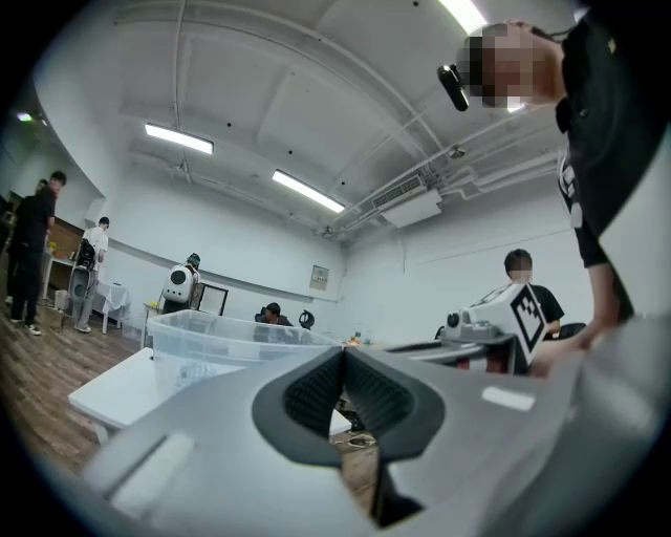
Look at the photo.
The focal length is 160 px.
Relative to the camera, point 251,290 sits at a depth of 9.6 feet.
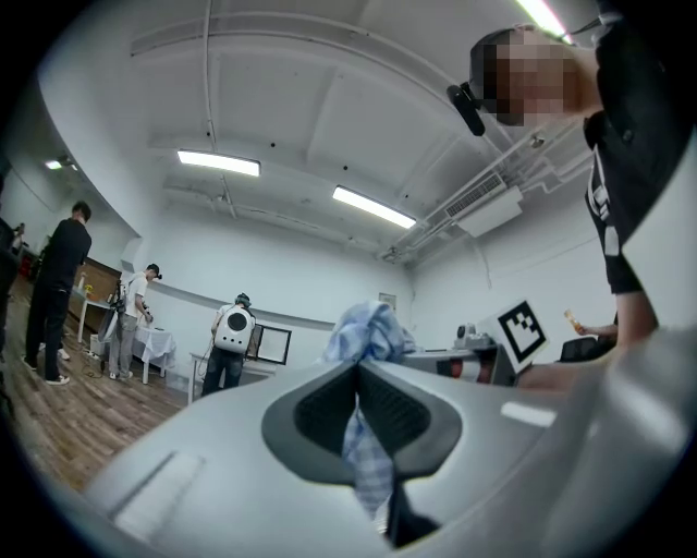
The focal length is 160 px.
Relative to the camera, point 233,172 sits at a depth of 6.5 feet.
